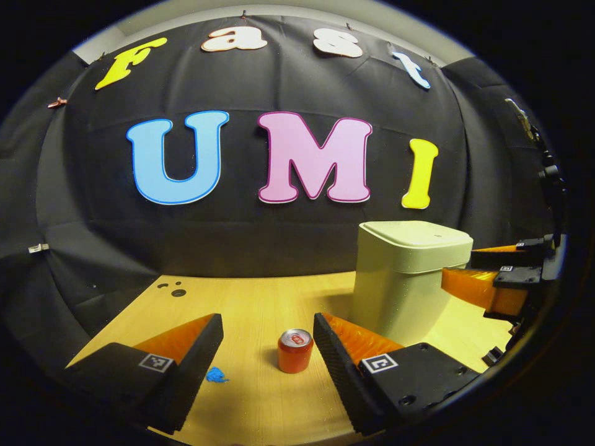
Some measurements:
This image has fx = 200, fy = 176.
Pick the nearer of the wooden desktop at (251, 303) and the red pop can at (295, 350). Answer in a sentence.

The red pop can is in front.

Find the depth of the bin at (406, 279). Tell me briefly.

Maybe 0.265 m.

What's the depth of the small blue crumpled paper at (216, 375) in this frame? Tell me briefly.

Looks like 0.250 m.

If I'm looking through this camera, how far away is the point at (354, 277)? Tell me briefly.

Maybe 0.719 m.

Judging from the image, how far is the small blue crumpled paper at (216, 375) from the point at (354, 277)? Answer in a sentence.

That's roughly 0.604 m.

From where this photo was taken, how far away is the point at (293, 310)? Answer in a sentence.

It's 0.516 m away.

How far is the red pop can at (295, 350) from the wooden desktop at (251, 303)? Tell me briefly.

About 0.312 m, straight-line.

